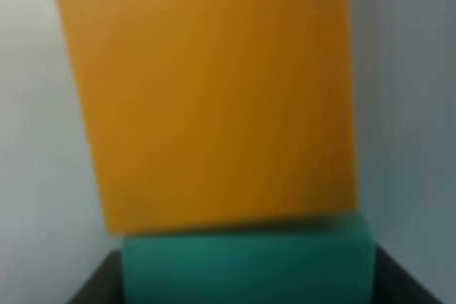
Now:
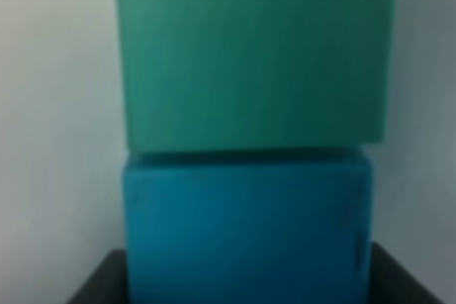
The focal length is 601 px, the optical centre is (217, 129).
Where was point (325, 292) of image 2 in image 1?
out of view
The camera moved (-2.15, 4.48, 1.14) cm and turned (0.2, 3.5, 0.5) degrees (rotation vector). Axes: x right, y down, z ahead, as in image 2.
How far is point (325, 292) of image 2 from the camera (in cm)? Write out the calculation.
Match in image 1: out of view, so can't triangulate
Depth ≈ 12.2 cm
